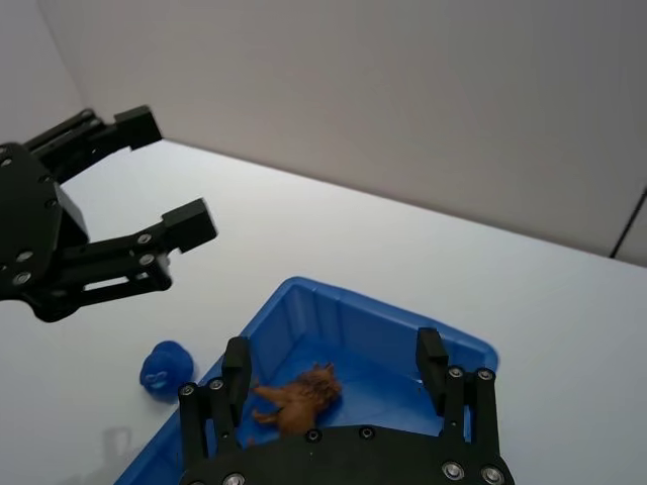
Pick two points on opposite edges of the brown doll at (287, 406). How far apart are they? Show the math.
Actual span ≈ 7.3 cm
Endpoints: (255, 419), (340, 387)
Span in pixels = √((340 − 255)² + (419 − 387)²) = 91 px
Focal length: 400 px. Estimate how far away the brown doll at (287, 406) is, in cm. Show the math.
Depth = focal length × actual span ÷ span in pixels = 400 × 7.3 ÷ 91 = 32.1 cm
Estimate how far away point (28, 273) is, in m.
0.142
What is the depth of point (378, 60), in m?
0.451
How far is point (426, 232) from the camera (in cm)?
48.6
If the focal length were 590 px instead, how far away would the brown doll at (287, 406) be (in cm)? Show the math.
Depth = focal length × actual span ÷ span in pixels = 590 × 7.3 ÷ 91 = 47.3 cm
